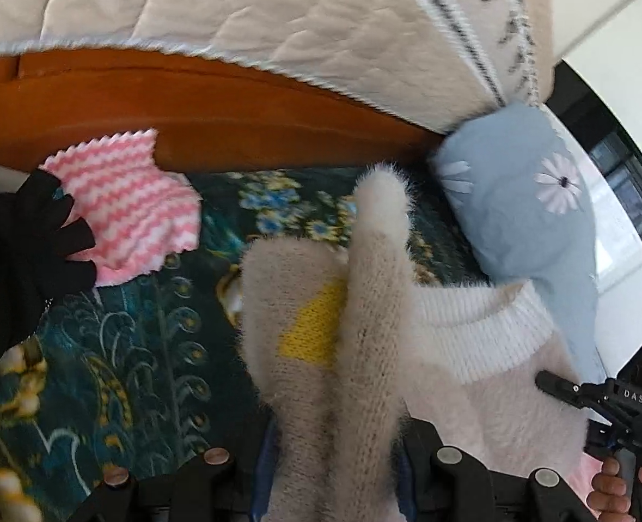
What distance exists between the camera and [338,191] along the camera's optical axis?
0.500m

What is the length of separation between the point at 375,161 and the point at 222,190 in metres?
0.367

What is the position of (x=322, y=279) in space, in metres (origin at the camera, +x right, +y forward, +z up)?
(0.000, 0.127, -0.007)

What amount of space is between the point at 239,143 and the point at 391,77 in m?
0.211

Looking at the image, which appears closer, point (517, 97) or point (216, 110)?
point (216, 110)

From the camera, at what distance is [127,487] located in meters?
0.055

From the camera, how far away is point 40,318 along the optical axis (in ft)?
0.512

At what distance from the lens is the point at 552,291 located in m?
0.544

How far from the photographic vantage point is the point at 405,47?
1.096 ft

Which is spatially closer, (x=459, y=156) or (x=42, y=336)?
(x=42, y=336)

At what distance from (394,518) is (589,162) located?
71.52 inches

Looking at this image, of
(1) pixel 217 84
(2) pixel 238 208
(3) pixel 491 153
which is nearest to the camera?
(1) pixel 217 84

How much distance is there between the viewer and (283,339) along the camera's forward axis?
11.2 centimetres

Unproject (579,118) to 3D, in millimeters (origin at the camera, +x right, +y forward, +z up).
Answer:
(2593, 2418, 1589)

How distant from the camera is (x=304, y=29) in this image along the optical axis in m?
0.249

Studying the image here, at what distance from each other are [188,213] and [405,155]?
53.6 cm

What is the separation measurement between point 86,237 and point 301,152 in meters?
0.334

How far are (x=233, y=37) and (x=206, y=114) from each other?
8.9cm

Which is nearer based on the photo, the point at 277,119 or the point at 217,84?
the point at 217,84

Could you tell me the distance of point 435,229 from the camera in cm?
64.3

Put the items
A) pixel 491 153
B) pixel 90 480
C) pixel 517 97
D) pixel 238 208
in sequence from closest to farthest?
1. pixel 90 480
2. pixel 238 208
3. pixel 491 153
4. pixel 517 97

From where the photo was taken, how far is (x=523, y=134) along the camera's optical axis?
1.833 feet

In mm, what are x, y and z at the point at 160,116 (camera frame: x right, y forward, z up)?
(-142, 253, 134)
